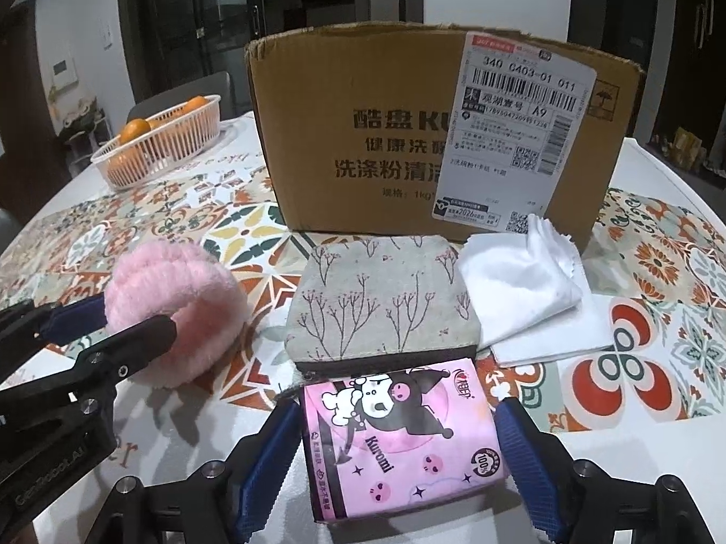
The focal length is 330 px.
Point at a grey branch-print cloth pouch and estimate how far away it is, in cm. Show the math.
Position in the image: (379, 303)
Endpoints: (288, 317), (467, 293)
Size in pixels = √((467 - 288)² + (317 - 293)²) = 181 px
True size ≈ 9.7 cm
Distance from the camera = focal length × true size / size in pixels = 330 × 9.7 / 181 = 17.7 cm
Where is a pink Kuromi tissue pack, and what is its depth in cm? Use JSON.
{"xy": [403, 439], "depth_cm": 10.9}
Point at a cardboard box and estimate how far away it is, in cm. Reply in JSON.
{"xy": [328, 88], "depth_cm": 15.1}
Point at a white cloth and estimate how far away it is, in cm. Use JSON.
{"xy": [519, 281], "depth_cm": 17.7}
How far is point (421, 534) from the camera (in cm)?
11.2
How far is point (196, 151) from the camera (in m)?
0.401
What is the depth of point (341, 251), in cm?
18.1
